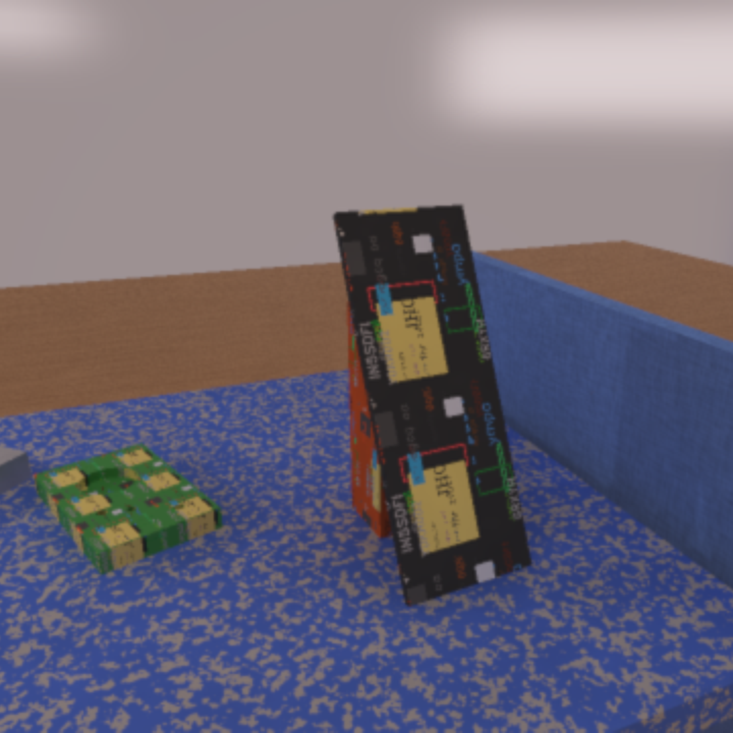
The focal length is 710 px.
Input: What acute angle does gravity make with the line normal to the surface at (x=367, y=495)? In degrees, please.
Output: 90 degrees
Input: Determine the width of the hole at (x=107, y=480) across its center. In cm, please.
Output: 5 centimeters
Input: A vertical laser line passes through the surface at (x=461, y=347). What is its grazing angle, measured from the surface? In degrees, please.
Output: 24 degrees
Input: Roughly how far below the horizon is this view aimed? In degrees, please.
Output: 19 degrees
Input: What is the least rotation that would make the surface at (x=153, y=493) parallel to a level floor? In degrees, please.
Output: 0 degrees
